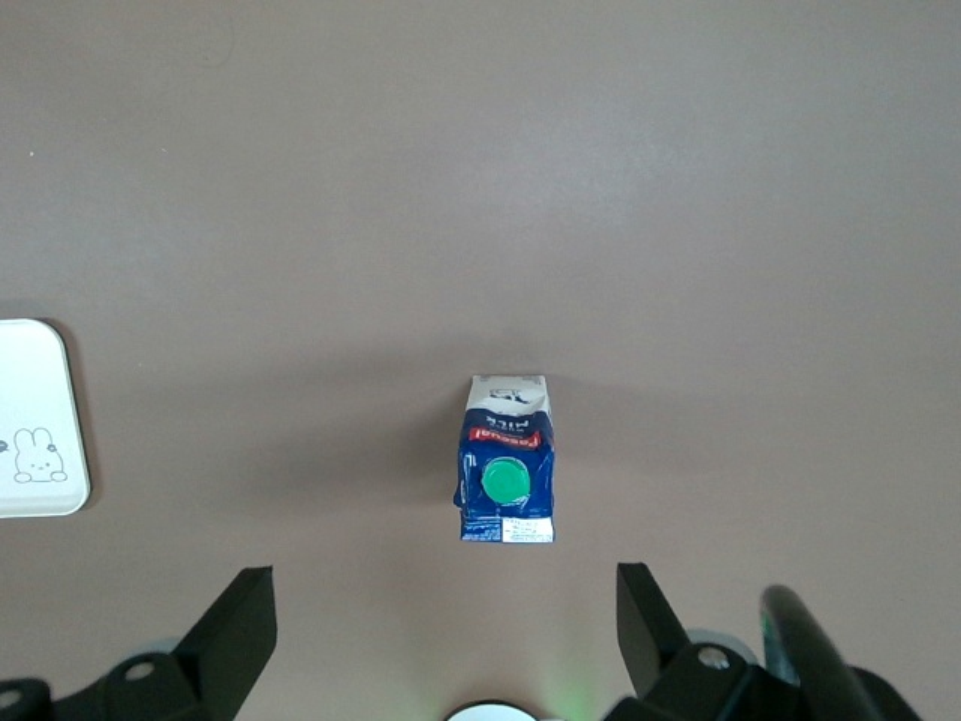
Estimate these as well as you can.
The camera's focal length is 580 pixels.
From fingertips to the milk seen at (x=508, y=458), what's the distance?
[A] 26.4cm
[B] 12.1cm
Answer: A
